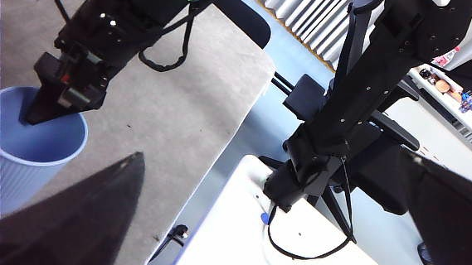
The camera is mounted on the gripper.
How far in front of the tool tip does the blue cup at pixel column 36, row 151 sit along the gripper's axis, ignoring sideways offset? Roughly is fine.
About 21 centimetres.

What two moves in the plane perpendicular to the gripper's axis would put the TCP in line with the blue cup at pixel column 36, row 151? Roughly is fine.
23 centimetres to the left; 12 centimetres down.

